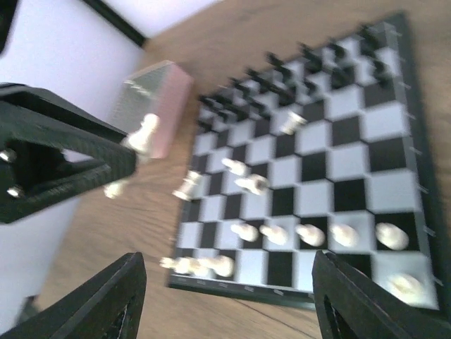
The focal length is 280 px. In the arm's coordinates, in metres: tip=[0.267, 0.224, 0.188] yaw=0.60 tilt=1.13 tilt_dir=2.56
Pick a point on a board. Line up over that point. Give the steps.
Board: pixel (354, 167)
Going straight down, the gripper lands at: (362, 304)
Offset right in the image ≈ 0.020 m, ignoring height (the point only appears left of the landing spot because of the viewpoint)
Offset up in the image ≈ 0.107 m
Image right, in the arm's axes = (cos(yaw), sin(yaw)) = (cos(0.60), sin(0.60)) = (0.825, 0.565)
Image up, in the arm's axes = (-sin(yaw), cos(yaw)) = (-0.565, 0.825)
Move = offset right × image right + offset up × image up = 0.020 × (0.825, 0.565) + 0.107 × (-0.565, 0.825) = (-0.044, 0.100) m
Target = tip + move = (0.267, 0.224) + (-0.044, 0.100) = (0.223, 0.324) m
Distance to move = √((-0.044)² + 0.100²) = 0.109 m
Lined up already (within 0.02 m)? 0.109 ≥ 0.02, so no
